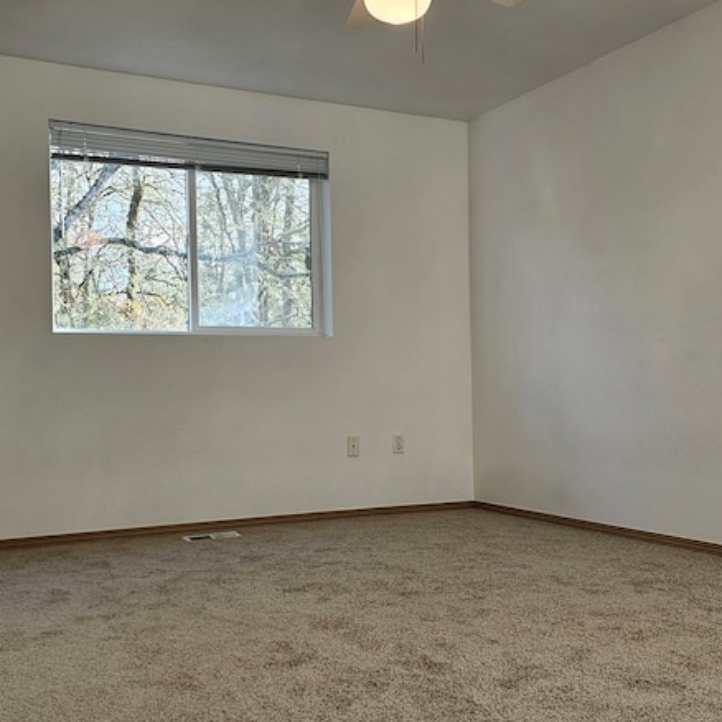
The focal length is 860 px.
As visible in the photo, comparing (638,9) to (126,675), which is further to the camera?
(638,9)

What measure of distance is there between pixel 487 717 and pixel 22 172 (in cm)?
335

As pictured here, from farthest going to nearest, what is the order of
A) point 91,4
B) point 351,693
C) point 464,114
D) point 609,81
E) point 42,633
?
point 464,114 → point 609,81 → point 91,4 → point 42,633 → point 351,693

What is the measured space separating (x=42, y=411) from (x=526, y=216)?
8.73ft

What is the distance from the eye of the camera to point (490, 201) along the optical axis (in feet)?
16.2

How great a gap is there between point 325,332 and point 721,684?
3170 millimetres

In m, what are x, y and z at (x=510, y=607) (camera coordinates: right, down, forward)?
(0.46, 0.76, 2.64)

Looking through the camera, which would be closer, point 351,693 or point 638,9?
point 351,693

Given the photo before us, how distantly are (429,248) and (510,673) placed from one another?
3.31 meters

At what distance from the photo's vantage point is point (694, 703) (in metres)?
1.79

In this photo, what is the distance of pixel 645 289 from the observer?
12.8 ft

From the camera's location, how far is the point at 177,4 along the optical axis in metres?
3.49

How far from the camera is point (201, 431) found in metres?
4.37

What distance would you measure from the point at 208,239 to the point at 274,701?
10.1 ft

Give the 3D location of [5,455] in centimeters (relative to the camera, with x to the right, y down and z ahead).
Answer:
(-162, 43, 394)

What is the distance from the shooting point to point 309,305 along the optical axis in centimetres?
479

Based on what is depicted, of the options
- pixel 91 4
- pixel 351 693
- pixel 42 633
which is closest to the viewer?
pixel 351 693

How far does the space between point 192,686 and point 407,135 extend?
12.2 ft

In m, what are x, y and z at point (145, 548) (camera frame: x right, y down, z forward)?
(-0.95, 0.83, 3.81)

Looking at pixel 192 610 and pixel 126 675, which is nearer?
pixel 126 675

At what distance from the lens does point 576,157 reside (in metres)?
4.32

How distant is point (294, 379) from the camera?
181 inches

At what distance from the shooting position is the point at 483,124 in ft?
16.4
